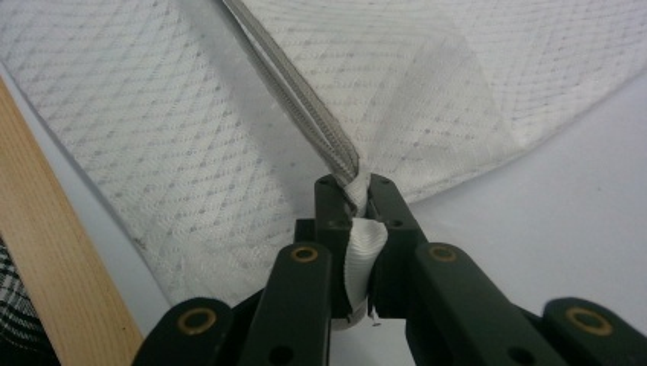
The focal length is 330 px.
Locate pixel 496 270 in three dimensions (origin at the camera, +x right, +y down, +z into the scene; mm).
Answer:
(74, 37, 139)

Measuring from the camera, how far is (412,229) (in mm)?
76

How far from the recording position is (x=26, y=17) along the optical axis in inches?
6.02

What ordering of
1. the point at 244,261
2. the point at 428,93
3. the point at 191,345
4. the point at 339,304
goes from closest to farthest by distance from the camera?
the point at 191,345 → the point at 339,304 → the point at 244,261 → the point at 428,93

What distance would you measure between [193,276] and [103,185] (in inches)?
2.56

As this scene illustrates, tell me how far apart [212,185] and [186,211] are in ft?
0.056

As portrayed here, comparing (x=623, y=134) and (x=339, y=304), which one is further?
(x=623, y=134)

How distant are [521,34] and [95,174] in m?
0.225

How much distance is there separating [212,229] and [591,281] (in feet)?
0.510

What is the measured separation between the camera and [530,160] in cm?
15.6

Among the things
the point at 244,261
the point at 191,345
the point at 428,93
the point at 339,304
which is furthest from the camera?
the point at 428,93

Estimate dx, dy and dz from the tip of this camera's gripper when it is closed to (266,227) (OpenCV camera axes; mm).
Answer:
(-30, 8, 12)

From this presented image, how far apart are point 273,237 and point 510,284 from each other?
100mm

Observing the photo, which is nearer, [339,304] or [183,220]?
[339,304]

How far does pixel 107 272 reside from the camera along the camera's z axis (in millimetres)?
134

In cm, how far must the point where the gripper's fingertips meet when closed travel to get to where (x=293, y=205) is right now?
2.7

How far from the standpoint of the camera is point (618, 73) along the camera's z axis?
174 millimetres

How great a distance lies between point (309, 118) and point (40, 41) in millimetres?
142

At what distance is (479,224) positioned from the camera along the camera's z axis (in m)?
0.145

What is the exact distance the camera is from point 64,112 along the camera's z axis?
0.481 ft

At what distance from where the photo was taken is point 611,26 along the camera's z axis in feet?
0.603

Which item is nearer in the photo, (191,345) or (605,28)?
(191,345)

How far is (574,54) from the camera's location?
17.9 centimetres

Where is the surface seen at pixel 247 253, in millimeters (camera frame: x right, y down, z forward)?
(-26, 25, 116)

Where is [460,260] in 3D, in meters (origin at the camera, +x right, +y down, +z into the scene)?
(0.029, 0.016, 0.069)

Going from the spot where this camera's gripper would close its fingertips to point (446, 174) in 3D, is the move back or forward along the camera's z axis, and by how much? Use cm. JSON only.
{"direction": "forward", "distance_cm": 3.4}

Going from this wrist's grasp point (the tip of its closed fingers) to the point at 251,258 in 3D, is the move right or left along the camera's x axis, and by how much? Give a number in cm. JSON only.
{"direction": "left", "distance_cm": 3.4}
